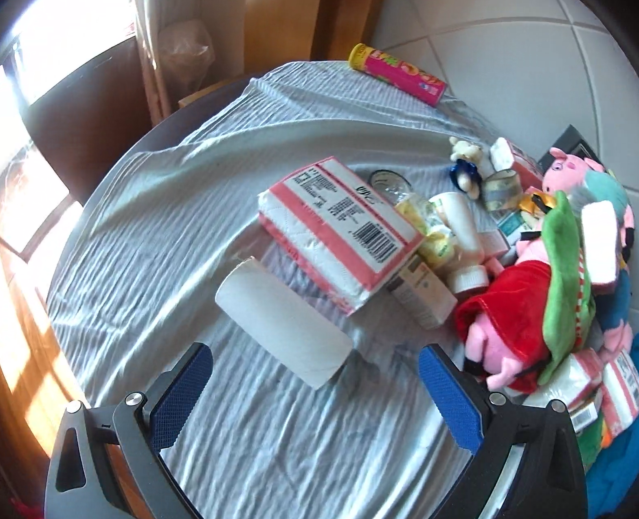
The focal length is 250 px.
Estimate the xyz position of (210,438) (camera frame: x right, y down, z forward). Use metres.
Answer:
(-0.088, 0.143, 0.150)

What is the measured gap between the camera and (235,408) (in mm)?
166

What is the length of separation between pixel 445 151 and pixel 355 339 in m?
0.326

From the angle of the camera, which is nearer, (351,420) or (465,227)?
(351,420)

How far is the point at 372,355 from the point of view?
20.1 centimetres

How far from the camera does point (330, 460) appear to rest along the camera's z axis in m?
0.157

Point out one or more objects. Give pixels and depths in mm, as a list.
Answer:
- grey-clothed table (179, 197): 239 mm
- white paper roll (282, 321): 164 mm
- pink-and-white tissue pack (337, 229): 184 mm
- pink snack tube (396, 73): 396 mm

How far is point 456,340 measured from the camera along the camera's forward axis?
0.216 m

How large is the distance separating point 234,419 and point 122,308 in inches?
5.75

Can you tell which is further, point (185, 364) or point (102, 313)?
point (102, 313)

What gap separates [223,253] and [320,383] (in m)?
0.136

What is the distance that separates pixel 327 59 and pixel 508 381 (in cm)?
82.8

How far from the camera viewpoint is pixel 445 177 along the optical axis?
320 mm

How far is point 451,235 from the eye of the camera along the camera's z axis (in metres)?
0.198

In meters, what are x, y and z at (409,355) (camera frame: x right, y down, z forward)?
(0.082, 0.086, 0.205)

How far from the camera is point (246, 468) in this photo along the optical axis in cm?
14.4

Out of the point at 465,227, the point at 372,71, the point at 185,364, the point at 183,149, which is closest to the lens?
the point at 185,364

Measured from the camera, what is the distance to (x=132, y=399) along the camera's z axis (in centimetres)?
5.7
